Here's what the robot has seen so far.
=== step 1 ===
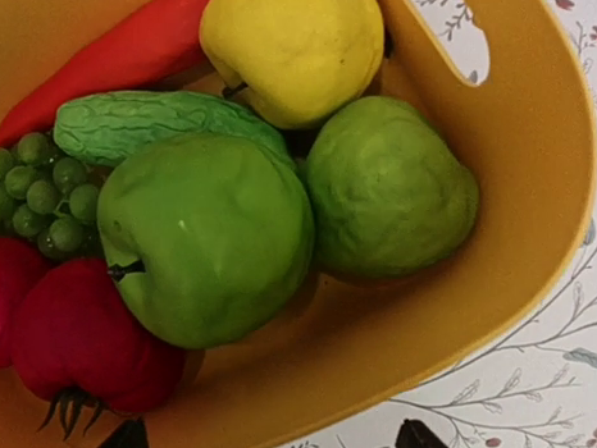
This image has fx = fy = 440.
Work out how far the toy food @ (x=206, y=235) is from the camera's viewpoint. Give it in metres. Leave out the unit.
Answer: 0.122
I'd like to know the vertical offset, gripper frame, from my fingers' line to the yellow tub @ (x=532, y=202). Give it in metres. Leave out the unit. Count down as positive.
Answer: -0.047
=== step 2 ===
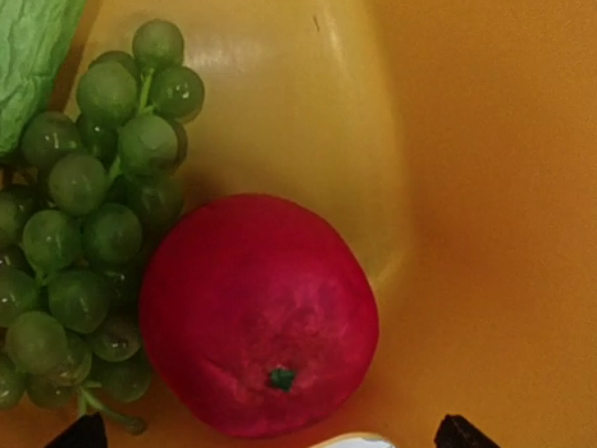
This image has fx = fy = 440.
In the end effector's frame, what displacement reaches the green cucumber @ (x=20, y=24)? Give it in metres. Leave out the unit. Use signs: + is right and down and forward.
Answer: -0.073, -0.095, +0.055
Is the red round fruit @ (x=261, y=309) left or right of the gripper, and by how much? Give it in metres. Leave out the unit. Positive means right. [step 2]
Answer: -0.003
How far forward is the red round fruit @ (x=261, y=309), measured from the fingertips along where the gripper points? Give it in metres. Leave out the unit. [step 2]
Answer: 0.021
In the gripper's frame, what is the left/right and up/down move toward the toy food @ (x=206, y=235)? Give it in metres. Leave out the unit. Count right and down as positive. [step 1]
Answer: -0.019, -0.031
